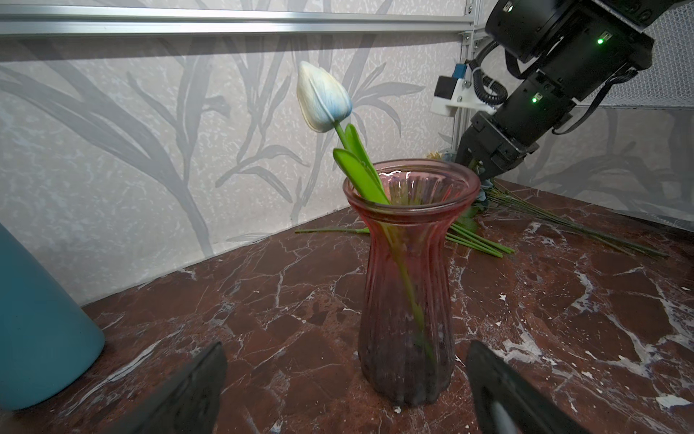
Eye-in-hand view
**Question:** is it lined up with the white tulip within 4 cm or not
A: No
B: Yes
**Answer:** A

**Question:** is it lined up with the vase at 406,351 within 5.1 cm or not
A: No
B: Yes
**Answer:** A

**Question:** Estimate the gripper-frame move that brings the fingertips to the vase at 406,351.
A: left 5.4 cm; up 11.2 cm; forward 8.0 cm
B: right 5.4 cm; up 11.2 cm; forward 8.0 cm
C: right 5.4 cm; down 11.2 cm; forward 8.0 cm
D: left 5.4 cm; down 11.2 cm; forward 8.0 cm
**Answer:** C

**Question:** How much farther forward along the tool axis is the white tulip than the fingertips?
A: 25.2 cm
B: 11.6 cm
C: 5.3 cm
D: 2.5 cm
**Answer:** B

